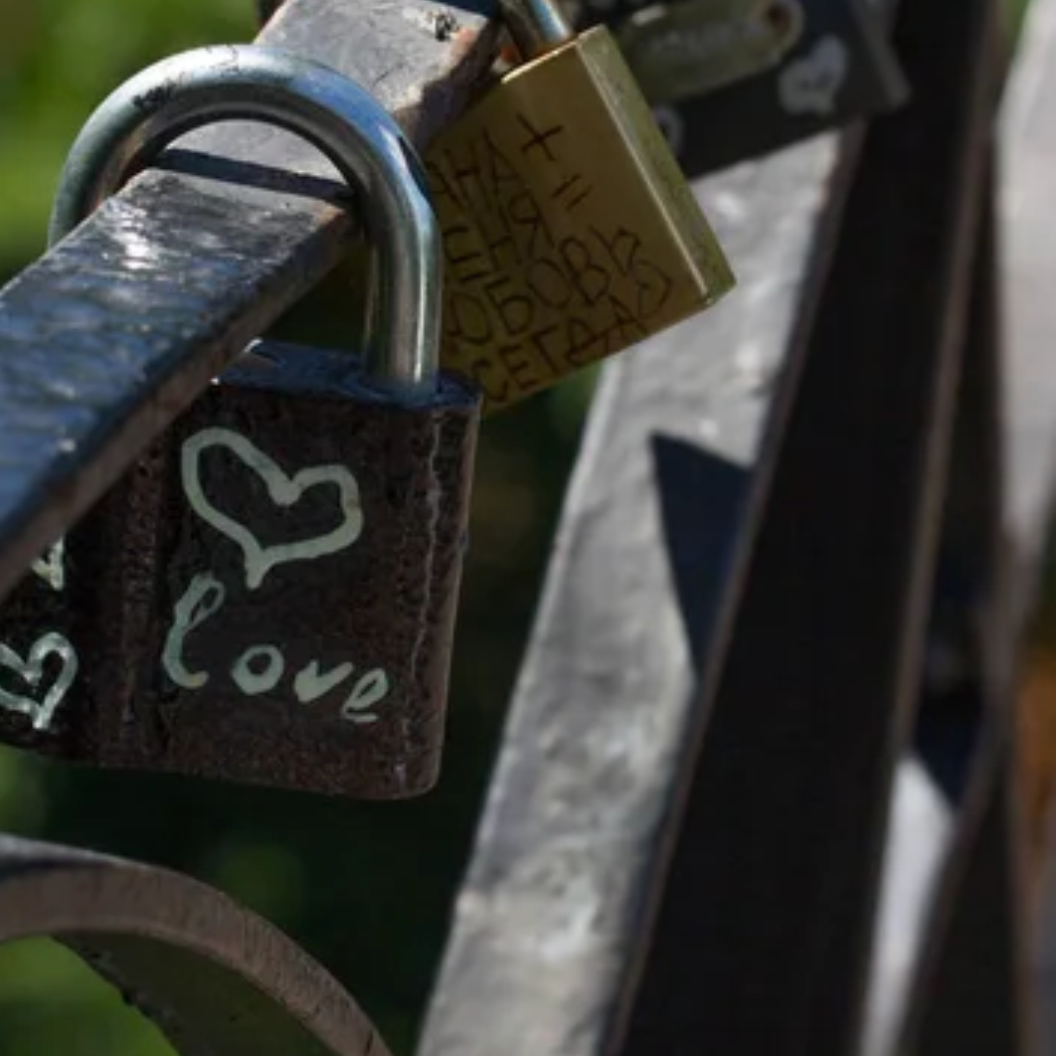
| farther one between the metal shackle loop at (x=317, y=123) and the surface at (x=592, y=198) | surface at (x=592, y=198) |
| distance camera to the surface at (x=496, y=323) (cm) | 69 |
| relative depth the surface at (x=448, y=445) wrt the surface at (x=13, y=520) (cm) | 9 |
| distance between the metal shackle loop at (x=317, y=123) and the surface at (x=496, y=323) (cm) | 11 |
